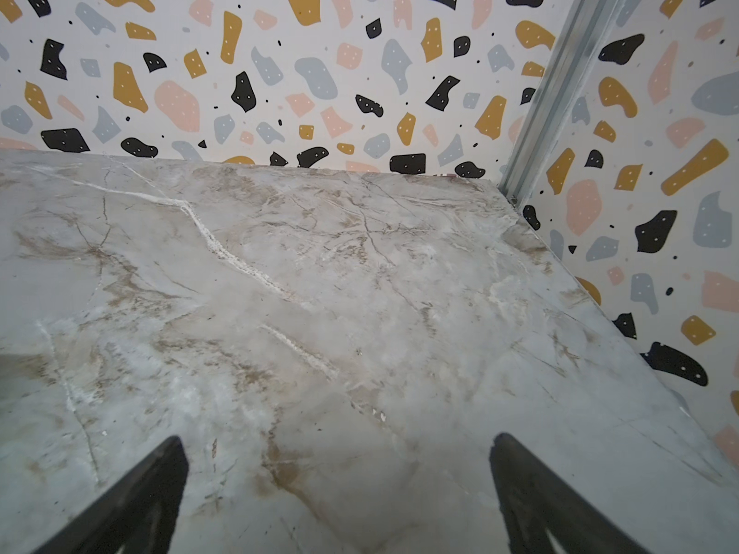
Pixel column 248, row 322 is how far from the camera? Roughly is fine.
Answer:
23 cm
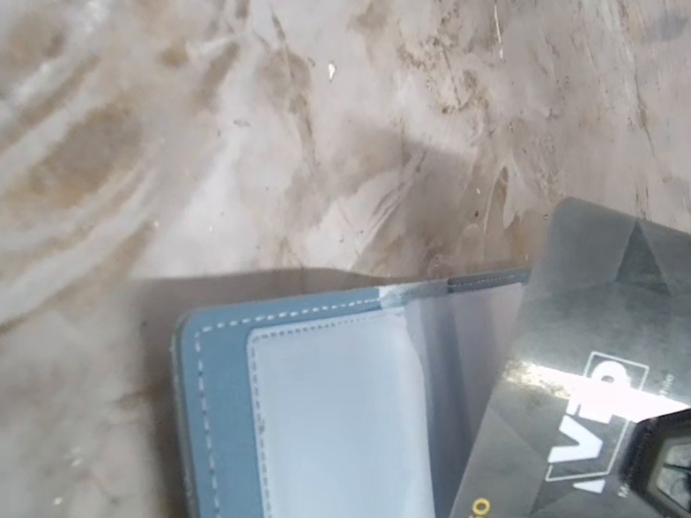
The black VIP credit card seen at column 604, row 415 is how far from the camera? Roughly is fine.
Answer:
14 cm
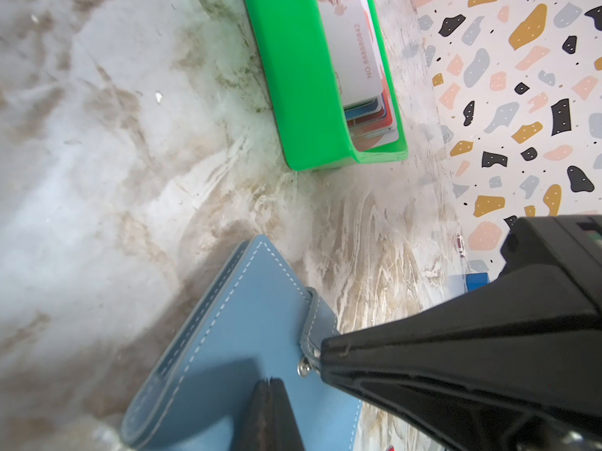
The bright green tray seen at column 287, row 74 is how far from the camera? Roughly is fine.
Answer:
14 cm
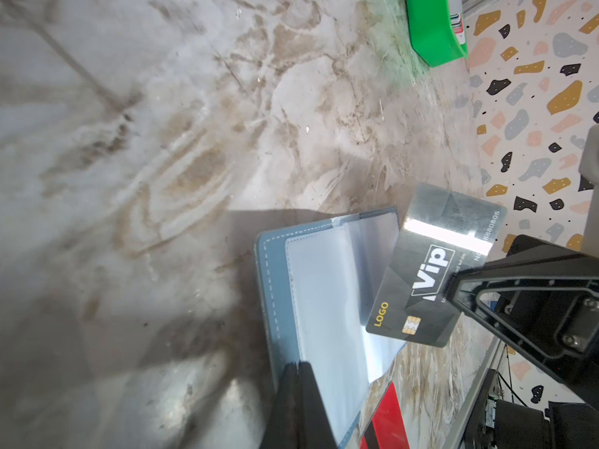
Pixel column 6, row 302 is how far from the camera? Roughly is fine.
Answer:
6 cm
